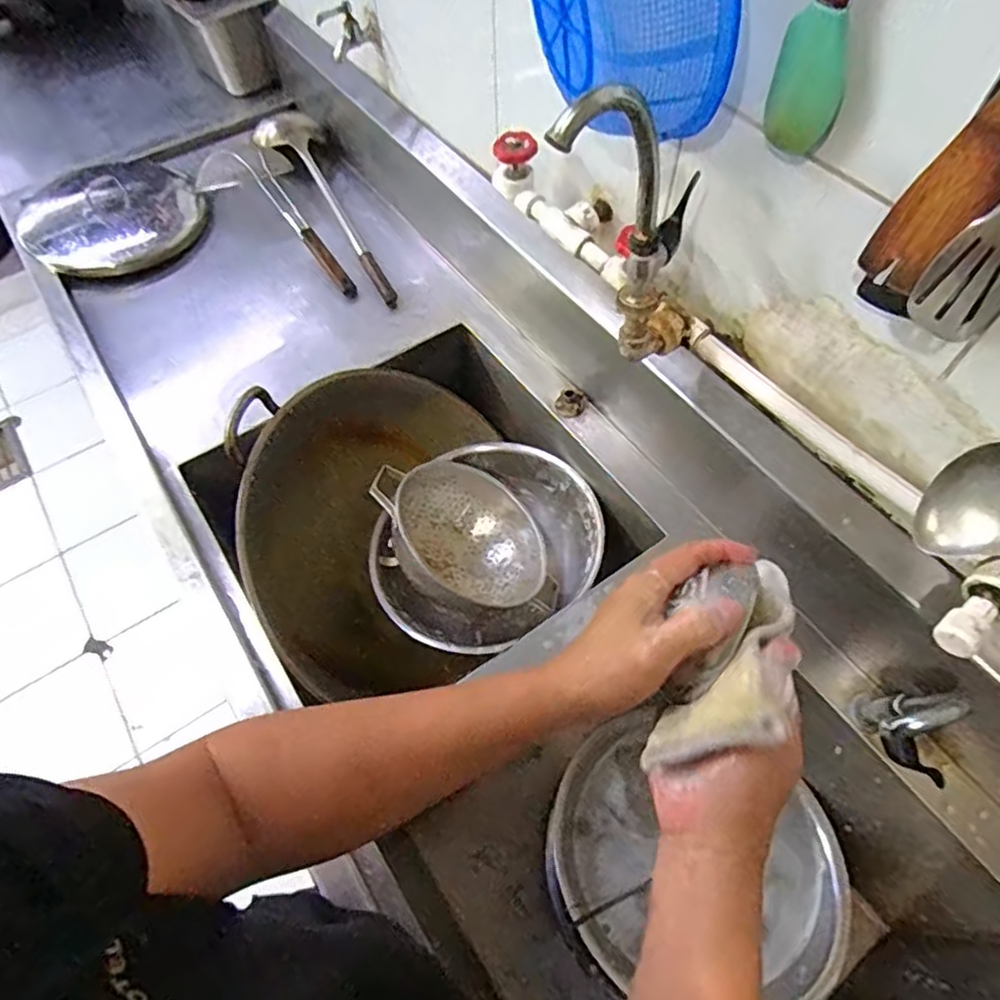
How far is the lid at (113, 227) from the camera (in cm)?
111.1
